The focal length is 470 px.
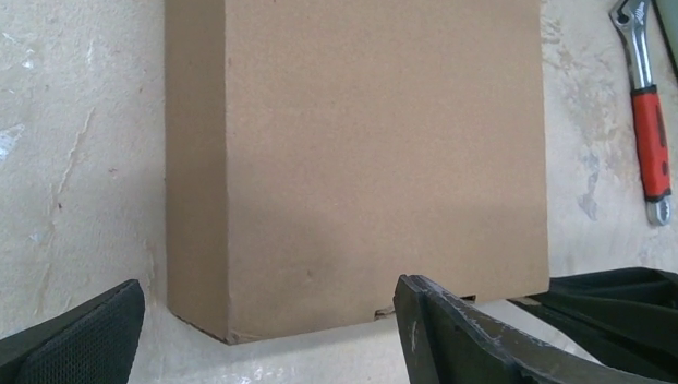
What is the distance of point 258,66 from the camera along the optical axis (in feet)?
0.52

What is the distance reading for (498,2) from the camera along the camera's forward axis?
23.8cm

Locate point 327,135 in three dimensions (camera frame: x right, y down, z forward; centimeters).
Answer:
(-0.5, -2.1, 17.4)

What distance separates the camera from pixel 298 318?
0.16 metres

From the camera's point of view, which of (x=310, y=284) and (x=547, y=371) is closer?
(x=547, y=371)

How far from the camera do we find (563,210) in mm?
386

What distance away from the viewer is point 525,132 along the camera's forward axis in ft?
0.80

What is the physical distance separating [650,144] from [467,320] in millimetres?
447

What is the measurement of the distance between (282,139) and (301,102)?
0.02m

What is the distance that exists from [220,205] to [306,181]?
0.106 feet

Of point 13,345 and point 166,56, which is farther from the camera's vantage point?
point 166,56

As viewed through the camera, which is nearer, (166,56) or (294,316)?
(294,316)

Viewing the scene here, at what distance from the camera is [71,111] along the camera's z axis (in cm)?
17.5

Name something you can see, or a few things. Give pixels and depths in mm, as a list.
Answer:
- box [356,138]: 182 mm

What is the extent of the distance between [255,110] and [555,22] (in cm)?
33.0

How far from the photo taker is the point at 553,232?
14.77 inches

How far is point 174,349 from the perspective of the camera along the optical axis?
19.3cm

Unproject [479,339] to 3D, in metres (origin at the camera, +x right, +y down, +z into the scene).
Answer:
(0.027, 0.029, 0.094)
